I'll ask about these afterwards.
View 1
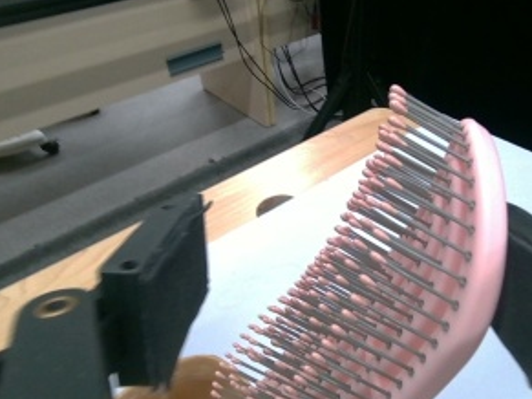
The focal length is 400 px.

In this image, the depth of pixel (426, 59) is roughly 1.35m.
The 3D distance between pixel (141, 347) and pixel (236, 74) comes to 1.79m.
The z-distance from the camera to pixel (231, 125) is 1.79m.
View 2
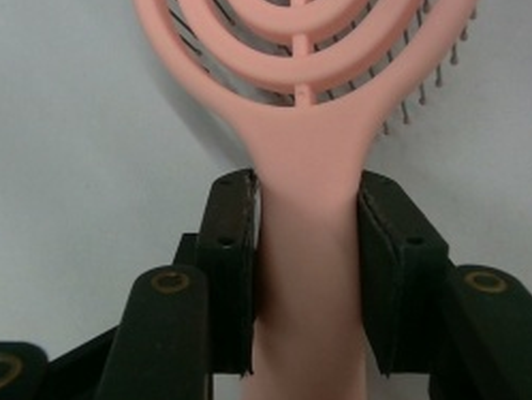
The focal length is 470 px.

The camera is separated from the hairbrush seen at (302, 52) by 0.08m.
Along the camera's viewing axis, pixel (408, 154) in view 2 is 0.11m out.
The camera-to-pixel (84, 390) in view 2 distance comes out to 0.06m.
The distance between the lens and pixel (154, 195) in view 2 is 0.12m.
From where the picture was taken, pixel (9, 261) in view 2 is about 0.12m away.
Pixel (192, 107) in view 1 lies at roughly 1.98m from the camera.
